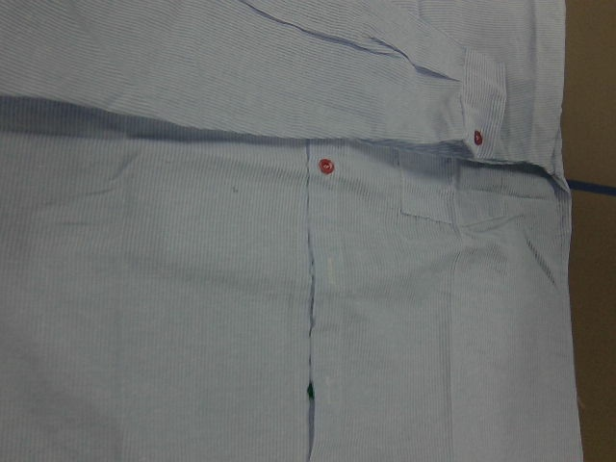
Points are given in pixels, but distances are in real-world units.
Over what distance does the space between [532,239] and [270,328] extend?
0.273m

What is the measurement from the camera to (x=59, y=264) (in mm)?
288

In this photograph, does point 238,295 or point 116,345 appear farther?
point 238,295

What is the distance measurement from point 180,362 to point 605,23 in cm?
57.2

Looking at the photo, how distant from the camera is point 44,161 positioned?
0.291m

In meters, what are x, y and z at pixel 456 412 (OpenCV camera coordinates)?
(0.127, 0.153, 0.383)

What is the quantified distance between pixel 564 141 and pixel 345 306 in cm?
30.2

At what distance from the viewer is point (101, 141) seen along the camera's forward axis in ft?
0.998

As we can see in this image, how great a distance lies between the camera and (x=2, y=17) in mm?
292

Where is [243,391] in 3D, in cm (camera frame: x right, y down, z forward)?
(-4.6, 11.3, 32.2)

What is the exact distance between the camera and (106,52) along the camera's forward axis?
312 millimetres

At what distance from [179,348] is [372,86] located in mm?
263

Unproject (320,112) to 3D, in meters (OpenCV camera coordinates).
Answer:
(0.010, -0.099, 0.364)

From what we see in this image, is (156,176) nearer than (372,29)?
Yes

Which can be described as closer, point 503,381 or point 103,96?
point 103,96

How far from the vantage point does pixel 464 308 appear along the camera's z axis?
39.7cm

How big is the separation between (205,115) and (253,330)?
0.162 m

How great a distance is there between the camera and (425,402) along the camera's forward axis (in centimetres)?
37.4

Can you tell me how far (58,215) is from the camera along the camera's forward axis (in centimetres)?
29.1

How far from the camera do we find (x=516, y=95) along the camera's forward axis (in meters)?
0.436

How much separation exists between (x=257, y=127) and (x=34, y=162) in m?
0.153

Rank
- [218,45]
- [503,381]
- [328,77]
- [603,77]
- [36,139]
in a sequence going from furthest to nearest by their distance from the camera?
[603,77], [503,381], [328,77], [218,45], [36,139]

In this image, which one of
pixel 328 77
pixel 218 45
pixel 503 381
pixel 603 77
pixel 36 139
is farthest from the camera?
pixel 603 77
